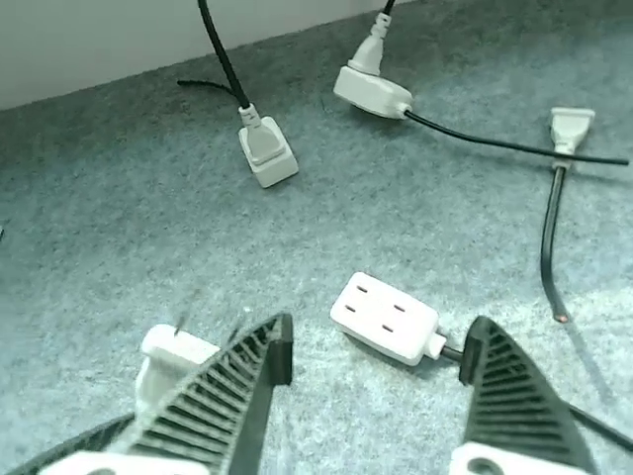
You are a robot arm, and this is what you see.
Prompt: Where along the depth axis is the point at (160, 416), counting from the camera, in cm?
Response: The depth is 7.4 centimeters.

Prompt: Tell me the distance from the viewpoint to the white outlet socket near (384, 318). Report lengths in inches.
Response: It's 8.5 inches away.

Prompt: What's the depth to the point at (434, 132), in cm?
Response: 29.4 centimeters from the camera.

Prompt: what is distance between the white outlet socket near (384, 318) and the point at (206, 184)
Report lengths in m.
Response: About 0.182 meters apart.

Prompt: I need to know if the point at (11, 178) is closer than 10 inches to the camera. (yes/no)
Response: No.

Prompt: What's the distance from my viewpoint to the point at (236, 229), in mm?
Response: Roughly 301 millimeters.

